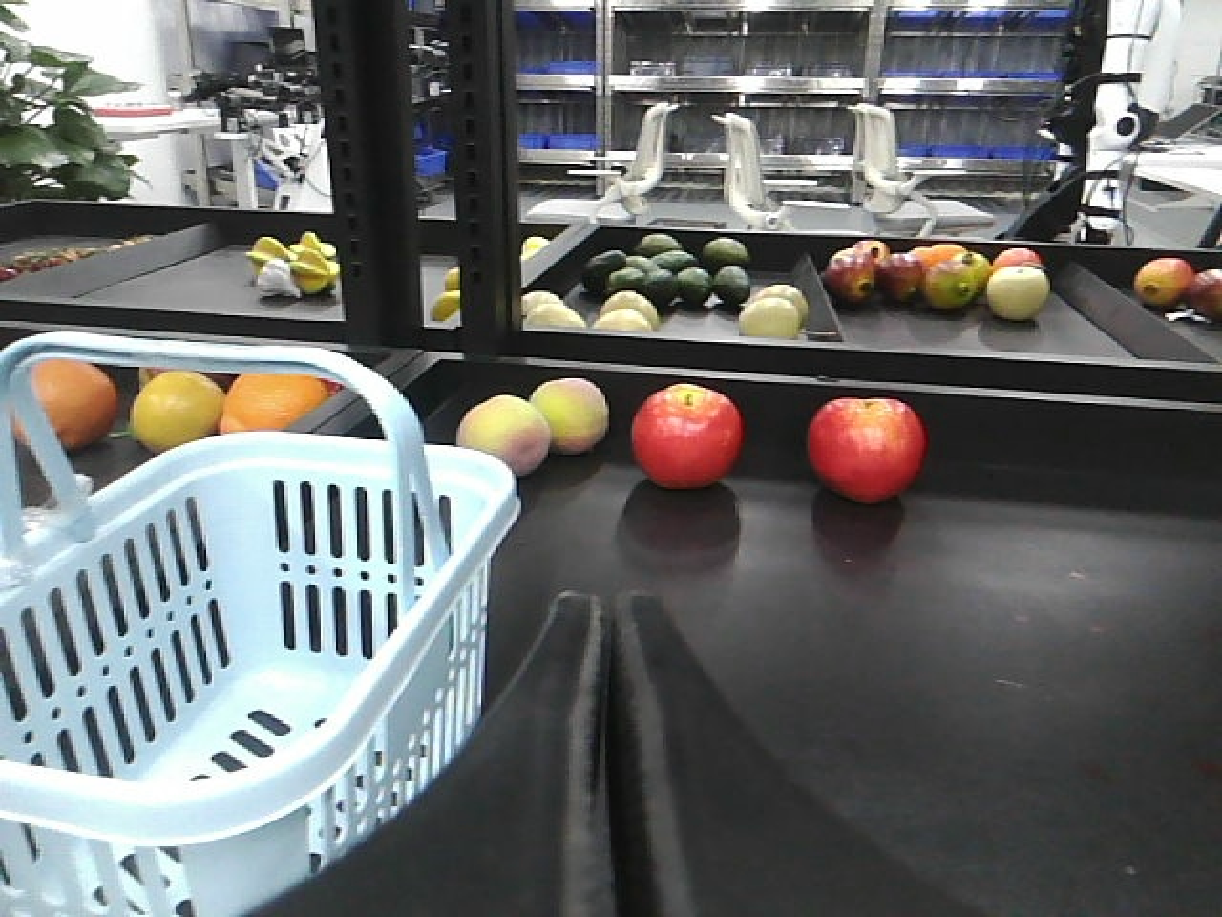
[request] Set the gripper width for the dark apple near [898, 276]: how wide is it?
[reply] 0.07 m
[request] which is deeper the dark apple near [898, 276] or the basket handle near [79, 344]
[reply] the dark apple
